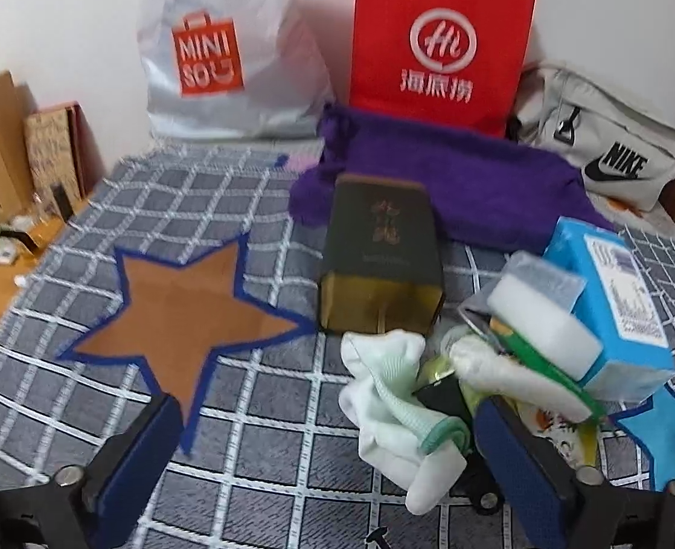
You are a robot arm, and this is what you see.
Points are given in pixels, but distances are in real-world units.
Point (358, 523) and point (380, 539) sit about fifteen millimetres from each other.
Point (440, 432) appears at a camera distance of one hundred fifty millimetres.
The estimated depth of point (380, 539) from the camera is one hundred sixty-five millimetres.
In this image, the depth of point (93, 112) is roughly five hundred eighty-five millimetres.
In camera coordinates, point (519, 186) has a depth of four hundred thirty-three millimetres.
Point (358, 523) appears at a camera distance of one hundred seventy-one millimetres.
